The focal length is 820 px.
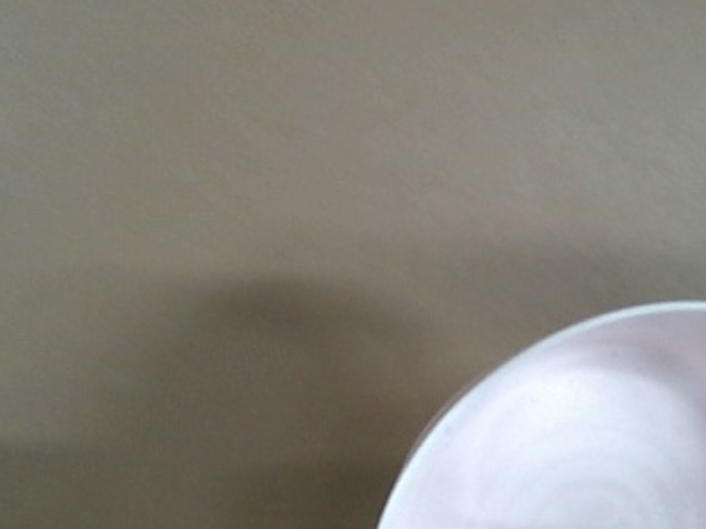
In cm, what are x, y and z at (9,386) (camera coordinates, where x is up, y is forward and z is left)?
(-3.5, 24.1, 9.8)

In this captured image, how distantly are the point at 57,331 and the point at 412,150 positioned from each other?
11.8 centimetres

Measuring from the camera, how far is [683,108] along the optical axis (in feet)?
0.889

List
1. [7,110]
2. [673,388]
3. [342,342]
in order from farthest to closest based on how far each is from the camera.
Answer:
1. [342,342]
2. [7,110]
3. [673,388]

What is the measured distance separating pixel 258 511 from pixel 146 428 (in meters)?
0.043

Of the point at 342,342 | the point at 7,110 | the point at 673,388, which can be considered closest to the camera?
the point at 673,388

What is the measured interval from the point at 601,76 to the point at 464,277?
8.0cm

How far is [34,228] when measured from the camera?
0.239 m

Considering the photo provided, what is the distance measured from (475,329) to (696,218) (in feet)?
0.289

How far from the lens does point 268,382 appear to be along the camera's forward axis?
25.3 cm

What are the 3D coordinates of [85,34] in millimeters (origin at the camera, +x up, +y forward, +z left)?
(63, 238, 73)

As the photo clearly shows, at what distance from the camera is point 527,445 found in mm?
171

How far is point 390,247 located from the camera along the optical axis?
257 millimetres

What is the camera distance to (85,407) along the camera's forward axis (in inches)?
9.63

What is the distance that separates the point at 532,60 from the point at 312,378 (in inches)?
4.81

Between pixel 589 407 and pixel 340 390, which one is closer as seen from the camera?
pixel 589 407

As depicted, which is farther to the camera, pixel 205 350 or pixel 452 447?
pixel 205 350

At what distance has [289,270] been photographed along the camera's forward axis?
252 mm

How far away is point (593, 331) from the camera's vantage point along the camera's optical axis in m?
0.156

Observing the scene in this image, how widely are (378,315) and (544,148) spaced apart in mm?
76

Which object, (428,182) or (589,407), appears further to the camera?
(428,182)

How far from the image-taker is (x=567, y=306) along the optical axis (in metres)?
0.269

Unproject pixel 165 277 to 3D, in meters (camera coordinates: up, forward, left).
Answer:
(-0.004, 0.246, 0.055)
